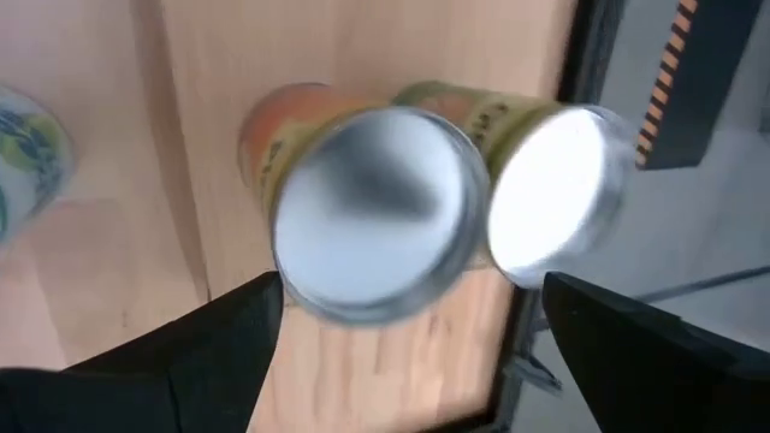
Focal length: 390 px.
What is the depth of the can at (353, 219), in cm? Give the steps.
True span: about 6.1 cm
Opposite edges: (329, 317), (383, 103)
Span in the image = sqrt((383 - 329)^2 + (317 - 103)^2) = 221 px
Distance = focal length * true span / span in the image = 390 * 6.1 / 221 = 10.8 cm
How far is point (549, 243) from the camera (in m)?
0.139
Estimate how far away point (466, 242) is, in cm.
12.1
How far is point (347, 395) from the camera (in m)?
0.329
